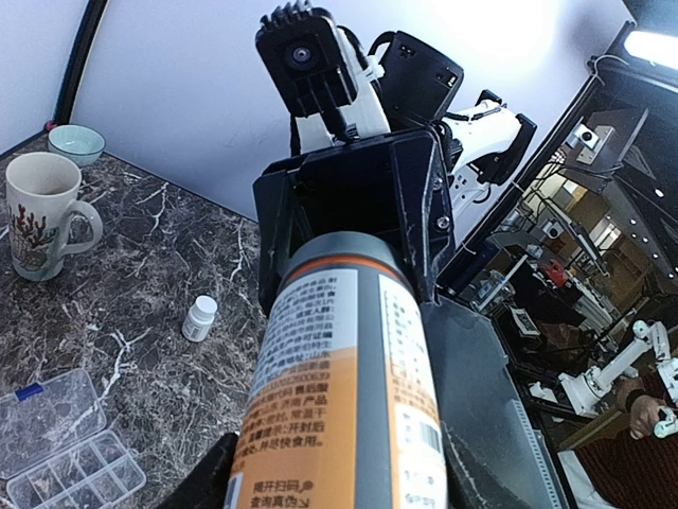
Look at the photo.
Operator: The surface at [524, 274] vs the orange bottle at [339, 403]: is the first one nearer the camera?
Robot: no
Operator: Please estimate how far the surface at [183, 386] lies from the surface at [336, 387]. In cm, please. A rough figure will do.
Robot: about 38 cm
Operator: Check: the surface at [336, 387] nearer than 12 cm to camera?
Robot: yes
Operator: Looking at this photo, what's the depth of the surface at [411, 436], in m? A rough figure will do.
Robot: about 0.07 m
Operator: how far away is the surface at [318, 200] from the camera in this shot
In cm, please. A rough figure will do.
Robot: about 19 cm
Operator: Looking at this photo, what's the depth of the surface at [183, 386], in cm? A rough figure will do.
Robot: about 38 cm
